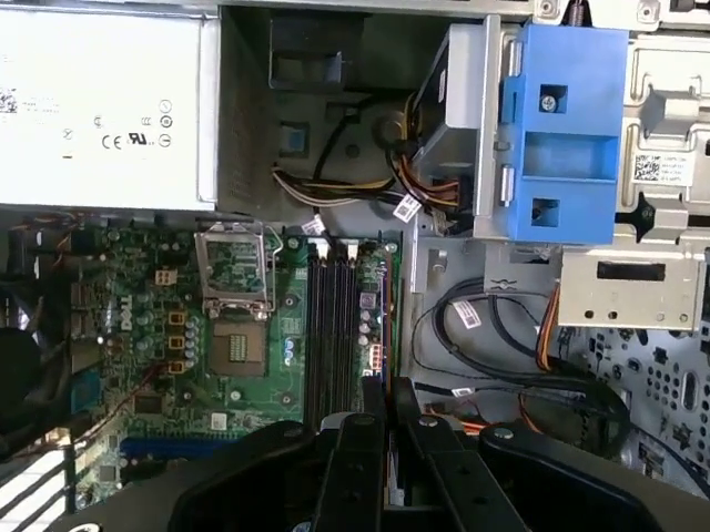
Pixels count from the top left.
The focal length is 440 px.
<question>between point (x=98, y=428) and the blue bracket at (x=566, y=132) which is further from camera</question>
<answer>Point (x=98, y=428).</answer>
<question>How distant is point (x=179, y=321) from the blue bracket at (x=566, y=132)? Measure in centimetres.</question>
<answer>About 27.3 cm.</answer>
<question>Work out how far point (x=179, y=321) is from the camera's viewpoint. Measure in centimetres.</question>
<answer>About 31.7 cm.</answer>
